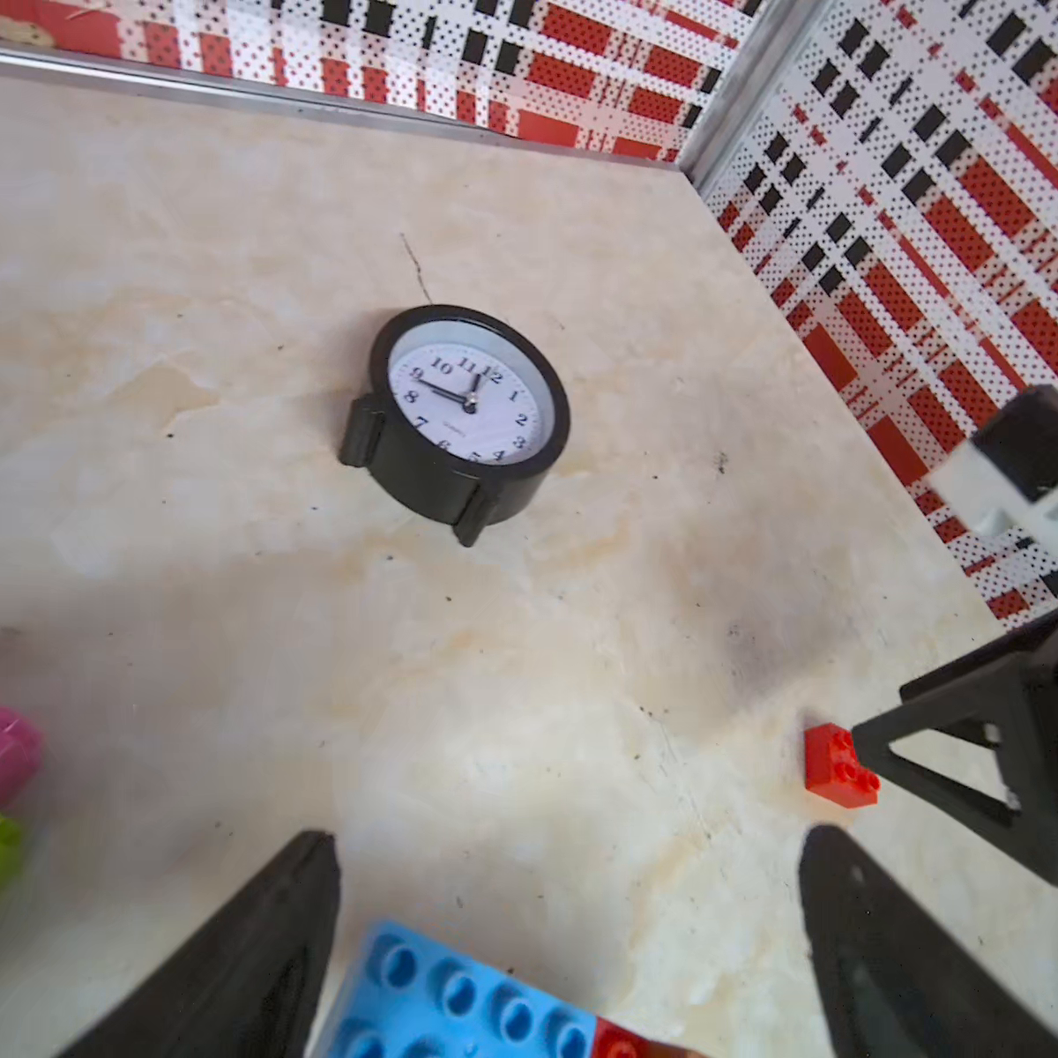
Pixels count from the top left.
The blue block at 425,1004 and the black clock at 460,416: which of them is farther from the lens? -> It's the black clock.
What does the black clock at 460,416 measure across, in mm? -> Roughly 96 millimeters.
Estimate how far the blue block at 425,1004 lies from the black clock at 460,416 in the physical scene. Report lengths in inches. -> Just about 8.8 inches.
